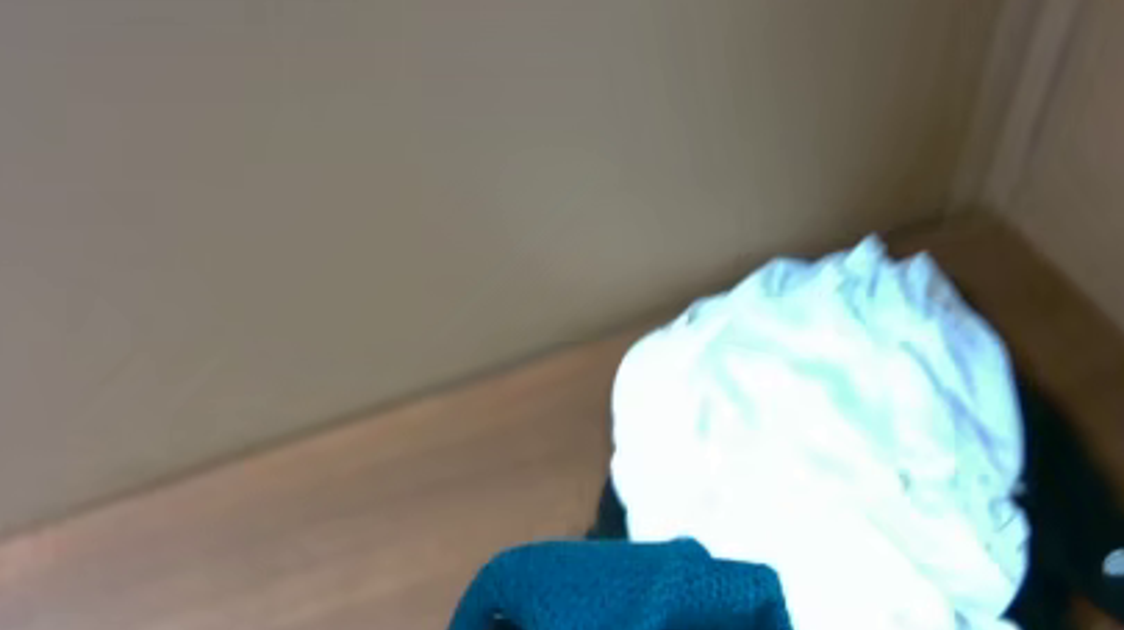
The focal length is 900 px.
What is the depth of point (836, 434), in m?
0.693
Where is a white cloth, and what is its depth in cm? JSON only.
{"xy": [817, 428], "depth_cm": 70.0}
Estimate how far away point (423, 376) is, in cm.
79.9
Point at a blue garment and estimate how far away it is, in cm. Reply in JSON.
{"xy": [589, 595], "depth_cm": 8.7}
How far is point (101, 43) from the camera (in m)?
0.517
